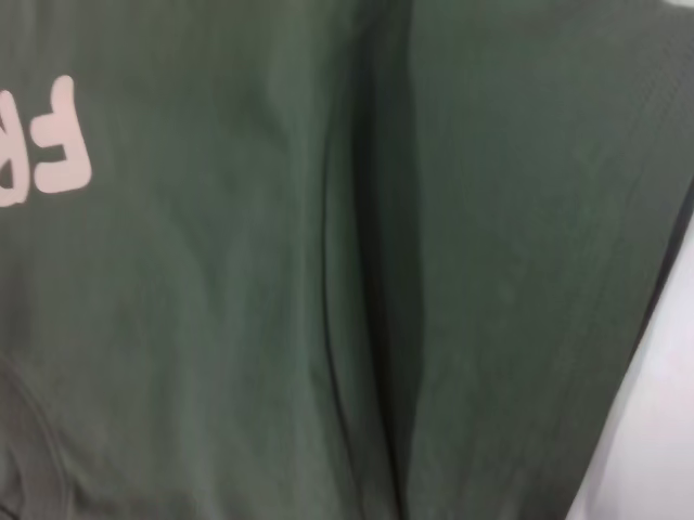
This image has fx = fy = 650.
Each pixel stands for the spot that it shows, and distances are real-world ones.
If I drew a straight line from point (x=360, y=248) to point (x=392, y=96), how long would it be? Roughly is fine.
0.05 metres
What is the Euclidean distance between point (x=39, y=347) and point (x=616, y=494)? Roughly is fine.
0.24 metres
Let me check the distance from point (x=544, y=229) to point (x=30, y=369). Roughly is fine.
0.23 metres
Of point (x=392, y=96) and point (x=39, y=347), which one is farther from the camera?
point (x=39, y=347)
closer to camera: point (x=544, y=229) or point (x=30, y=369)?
point (x=544, y=229)
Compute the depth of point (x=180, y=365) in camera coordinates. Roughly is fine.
0.26 metres
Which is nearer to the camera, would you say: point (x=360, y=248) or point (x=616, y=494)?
point (x=616, y=494)
